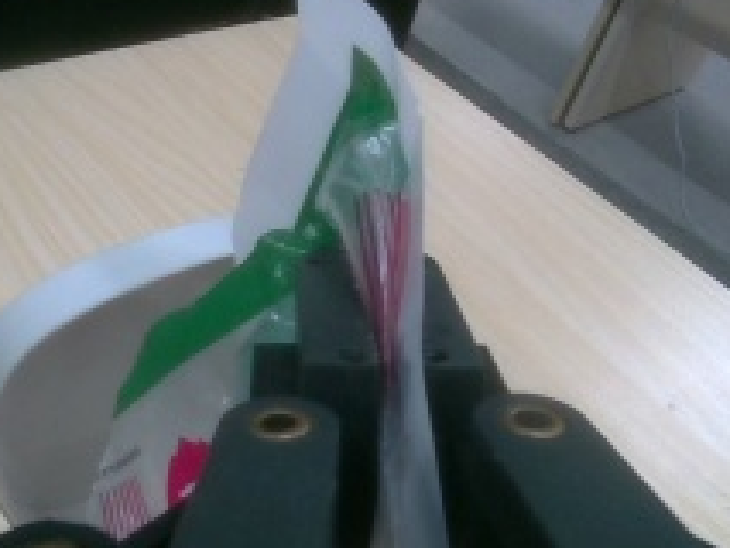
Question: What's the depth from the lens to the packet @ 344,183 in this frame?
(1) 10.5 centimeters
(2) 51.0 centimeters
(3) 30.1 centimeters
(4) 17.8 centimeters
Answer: (1) 10.5 centimeters

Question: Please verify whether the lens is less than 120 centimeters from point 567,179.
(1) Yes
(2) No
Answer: (1) Yes

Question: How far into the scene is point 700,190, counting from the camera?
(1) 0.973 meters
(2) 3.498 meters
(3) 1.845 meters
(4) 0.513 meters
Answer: (3) 1.845 meters

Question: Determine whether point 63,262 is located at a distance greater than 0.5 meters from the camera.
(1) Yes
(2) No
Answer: (2) No

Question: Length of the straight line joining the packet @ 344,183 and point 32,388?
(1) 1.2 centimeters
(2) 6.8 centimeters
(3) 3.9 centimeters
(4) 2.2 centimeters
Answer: (2) 6.8 centimeters

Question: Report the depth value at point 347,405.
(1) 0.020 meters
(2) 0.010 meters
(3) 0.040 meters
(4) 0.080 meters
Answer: (4) 0.080 meters

